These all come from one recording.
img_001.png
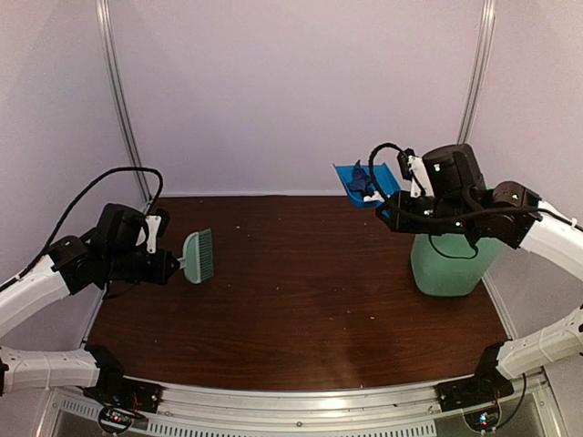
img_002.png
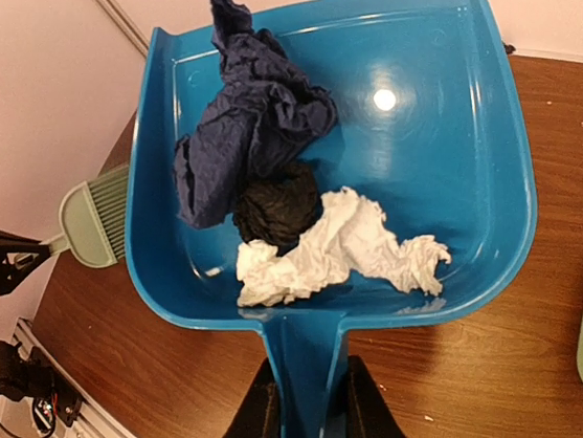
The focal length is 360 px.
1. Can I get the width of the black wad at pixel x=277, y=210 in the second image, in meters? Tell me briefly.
Just about 0.026 meters.
